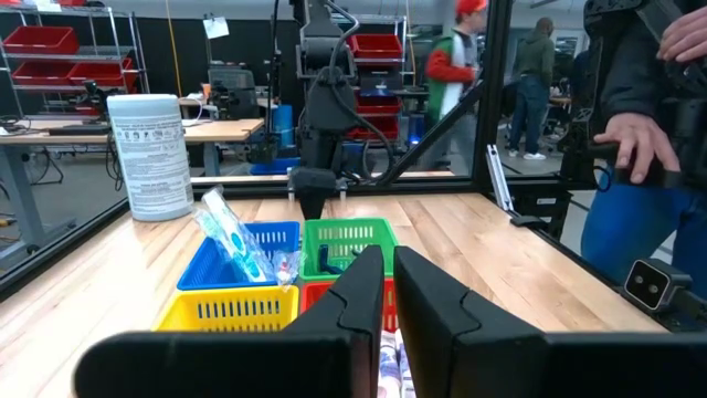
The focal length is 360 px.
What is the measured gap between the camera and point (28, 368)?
0.314 m

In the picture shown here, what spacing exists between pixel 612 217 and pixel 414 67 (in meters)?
3.554

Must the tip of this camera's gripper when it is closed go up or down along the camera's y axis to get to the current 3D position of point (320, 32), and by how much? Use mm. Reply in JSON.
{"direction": "up", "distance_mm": 255}

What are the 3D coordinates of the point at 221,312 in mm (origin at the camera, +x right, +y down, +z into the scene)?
(-125, 101, 330)

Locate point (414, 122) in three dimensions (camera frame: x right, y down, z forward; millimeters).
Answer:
(630, -873, 3864)

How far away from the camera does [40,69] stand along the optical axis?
11.569 feet

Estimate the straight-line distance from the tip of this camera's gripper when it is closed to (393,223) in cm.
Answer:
51.7

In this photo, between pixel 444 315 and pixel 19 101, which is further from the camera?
pixel 19 101

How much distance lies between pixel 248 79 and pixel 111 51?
160.4 cm

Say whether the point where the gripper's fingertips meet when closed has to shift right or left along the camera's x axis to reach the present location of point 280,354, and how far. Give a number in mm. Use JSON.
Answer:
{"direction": "left", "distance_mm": 18}

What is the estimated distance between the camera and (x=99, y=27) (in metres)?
3.585

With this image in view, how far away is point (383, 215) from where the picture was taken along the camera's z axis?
0.663 meters

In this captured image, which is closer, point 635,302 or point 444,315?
point 444,315

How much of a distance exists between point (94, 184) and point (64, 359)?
154.50 inches

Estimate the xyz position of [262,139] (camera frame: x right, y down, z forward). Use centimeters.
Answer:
(-69.7, -46.8, 265.0)

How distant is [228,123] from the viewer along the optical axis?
2.315m

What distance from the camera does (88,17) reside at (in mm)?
3537

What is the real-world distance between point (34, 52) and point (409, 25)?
3.748 m

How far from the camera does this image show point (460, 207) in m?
0.705

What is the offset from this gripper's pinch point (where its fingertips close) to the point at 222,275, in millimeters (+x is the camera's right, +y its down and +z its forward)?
(-162, 64, 296)

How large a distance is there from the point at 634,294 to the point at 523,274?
0.385ft

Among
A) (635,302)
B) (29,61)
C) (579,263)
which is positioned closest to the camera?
(635,302)

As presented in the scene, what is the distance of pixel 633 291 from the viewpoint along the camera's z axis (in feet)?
1.313

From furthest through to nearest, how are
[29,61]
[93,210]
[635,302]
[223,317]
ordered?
[29,61], [93,210], [635,302], [223,317]

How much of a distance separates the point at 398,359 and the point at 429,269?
0.781 feet

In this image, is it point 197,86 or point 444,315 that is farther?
point 197,86

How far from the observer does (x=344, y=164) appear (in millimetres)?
524
